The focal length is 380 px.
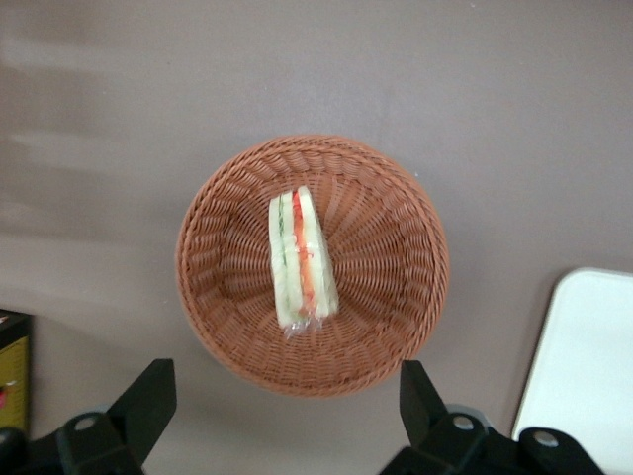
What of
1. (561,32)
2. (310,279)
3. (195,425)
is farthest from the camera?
(195,425)

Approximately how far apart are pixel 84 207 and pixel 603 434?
0.720 m

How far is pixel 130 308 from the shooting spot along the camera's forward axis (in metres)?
0.488

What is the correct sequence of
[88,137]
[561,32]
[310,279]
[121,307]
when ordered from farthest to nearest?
[121,307] → [88,137] → [561,32] → [310,279]

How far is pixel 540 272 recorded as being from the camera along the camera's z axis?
1.508ft

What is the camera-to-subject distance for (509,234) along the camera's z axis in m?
0.451

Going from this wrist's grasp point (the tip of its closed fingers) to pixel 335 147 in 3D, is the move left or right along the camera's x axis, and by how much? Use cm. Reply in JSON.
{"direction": "right", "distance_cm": 2.8}

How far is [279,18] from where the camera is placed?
1.348 ft

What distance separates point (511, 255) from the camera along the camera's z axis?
0.456m

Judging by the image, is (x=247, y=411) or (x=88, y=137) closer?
(x=88, y=137)

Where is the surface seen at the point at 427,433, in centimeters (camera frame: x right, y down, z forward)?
(3.0, 5.3, 10.6)

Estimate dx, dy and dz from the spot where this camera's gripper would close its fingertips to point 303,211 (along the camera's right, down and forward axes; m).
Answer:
(-0.004, -0.085, 0.233)

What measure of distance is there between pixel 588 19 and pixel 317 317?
0.417 meters

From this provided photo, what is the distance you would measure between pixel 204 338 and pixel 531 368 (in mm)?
407

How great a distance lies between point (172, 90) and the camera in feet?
1.411

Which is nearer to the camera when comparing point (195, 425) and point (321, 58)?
point (321, 58)

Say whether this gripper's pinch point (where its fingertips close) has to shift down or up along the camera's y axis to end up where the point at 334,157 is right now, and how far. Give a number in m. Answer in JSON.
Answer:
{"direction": "up", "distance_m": 0.139}

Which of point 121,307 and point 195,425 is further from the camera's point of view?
point 195,425

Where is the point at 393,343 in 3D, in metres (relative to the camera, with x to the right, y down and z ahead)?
(0.085, 0.117, 0.442)

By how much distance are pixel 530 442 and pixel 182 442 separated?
545 millimetres

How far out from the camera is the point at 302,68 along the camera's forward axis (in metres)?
0.421

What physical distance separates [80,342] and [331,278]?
357 millimetres

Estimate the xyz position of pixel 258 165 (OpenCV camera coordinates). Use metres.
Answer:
(-0.063, -0.080, 0.400)

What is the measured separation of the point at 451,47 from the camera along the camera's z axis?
41.1 cm

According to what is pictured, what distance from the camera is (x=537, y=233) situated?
450mm

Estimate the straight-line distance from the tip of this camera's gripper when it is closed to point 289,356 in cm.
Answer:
31.9

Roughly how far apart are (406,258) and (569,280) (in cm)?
19.7
